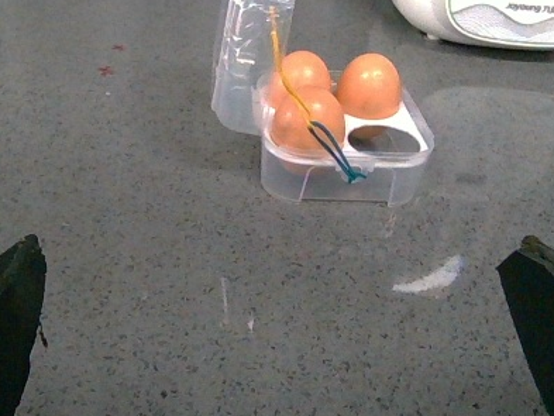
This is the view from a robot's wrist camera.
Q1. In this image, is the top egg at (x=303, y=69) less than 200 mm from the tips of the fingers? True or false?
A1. False

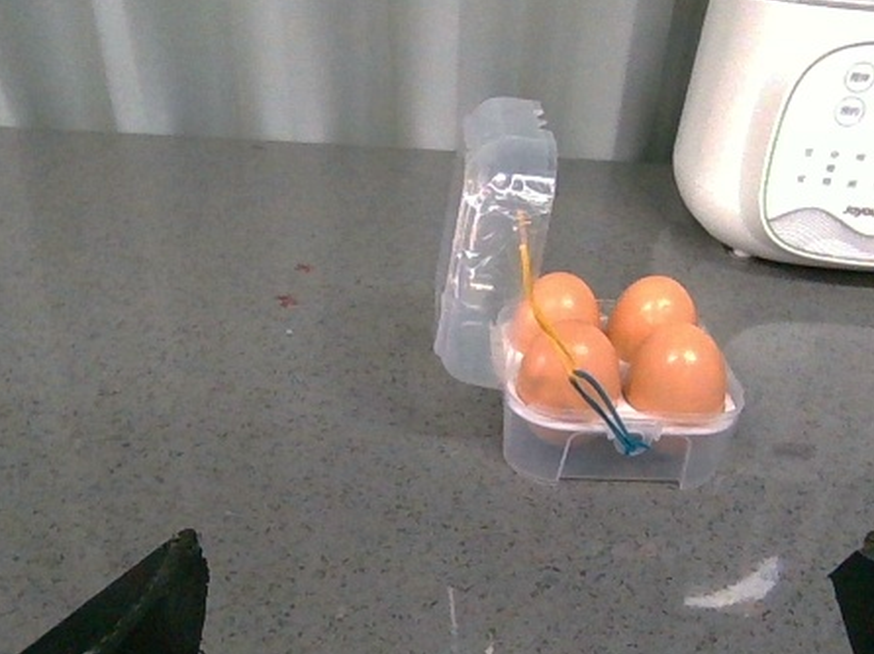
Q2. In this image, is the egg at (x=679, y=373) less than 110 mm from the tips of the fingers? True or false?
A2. False

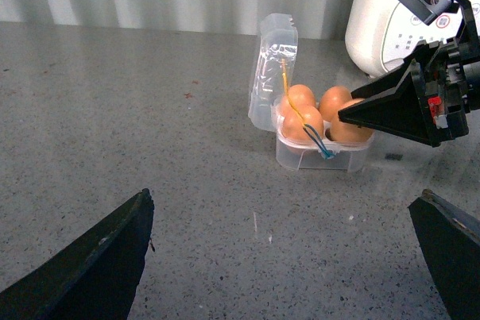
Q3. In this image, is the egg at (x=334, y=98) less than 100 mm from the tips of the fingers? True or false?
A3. False

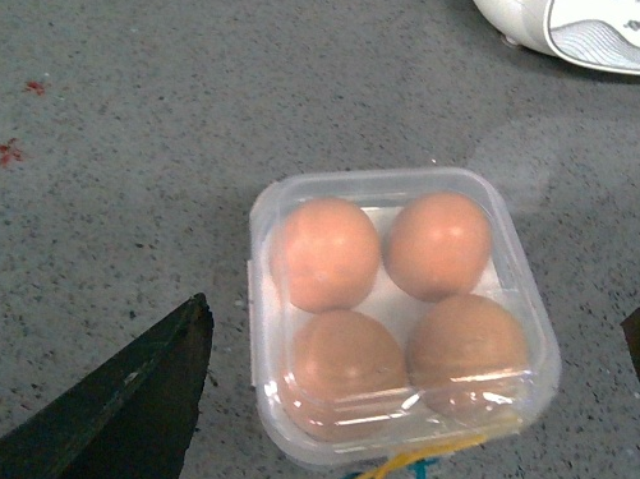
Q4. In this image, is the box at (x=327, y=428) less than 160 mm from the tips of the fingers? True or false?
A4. True

